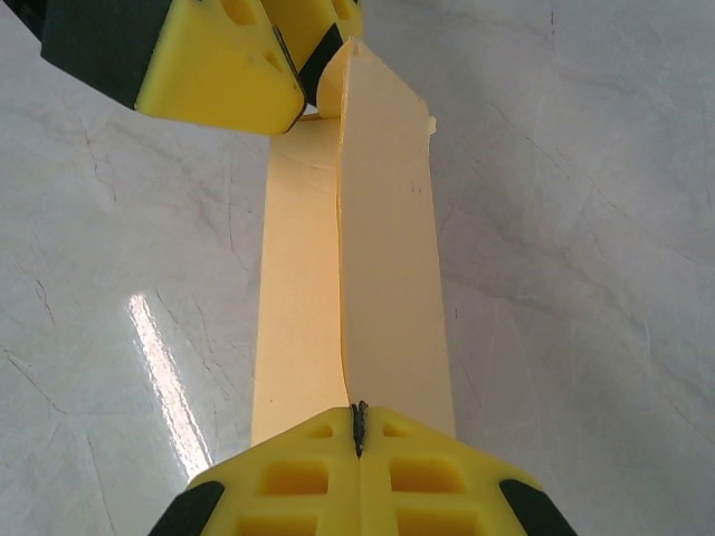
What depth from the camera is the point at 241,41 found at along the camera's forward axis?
0.337ft

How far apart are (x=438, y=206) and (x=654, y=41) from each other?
0.542 feet

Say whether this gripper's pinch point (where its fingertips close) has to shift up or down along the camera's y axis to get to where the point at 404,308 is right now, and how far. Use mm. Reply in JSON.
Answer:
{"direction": "up", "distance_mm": 24}

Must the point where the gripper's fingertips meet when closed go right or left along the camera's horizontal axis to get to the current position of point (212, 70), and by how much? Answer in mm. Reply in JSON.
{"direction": "left", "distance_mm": 35}

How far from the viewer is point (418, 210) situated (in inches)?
5.28

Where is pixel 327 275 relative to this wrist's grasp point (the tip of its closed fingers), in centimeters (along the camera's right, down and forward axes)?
(-0.9, -3.3, 3.6)

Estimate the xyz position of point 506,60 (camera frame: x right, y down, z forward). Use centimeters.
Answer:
(9.5, -12.8, 26.7)

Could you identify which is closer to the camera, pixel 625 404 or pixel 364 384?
pixel 364 384

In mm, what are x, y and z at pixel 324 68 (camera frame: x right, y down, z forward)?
(-9, -66, 144)

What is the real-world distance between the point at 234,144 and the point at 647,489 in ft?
0.923

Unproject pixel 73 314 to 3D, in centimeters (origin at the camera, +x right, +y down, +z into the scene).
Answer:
(-16.3, 2.6, 25.3)

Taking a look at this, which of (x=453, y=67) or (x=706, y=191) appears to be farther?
(x=453, y=67)

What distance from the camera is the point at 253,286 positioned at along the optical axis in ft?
0.801

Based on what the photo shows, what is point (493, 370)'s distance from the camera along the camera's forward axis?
215 millimetres

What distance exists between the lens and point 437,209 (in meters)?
0.244

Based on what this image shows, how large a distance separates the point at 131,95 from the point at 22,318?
0.705ft

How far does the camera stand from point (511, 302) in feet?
0.734

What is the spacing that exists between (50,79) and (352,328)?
0.334m

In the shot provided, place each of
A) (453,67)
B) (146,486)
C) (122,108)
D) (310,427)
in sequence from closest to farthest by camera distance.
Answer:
(310,427) → (146,486) → (453,67) → (122,108)

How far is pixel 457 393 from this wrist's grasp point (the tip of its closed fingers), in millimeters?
134

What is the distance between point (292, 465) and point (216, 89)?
0.089m

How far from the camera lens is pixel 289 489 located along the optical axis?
71 millimetres

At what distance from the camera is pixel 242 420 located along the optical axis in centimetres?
22.3

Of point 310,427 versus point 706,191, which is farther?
point 706,191

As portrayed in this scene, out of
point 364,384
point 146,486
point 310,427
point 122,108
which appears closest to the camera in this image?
point 310,427

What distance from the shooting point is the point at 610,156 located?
24.0cm

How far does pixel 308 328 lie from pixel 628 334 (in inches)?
6.72
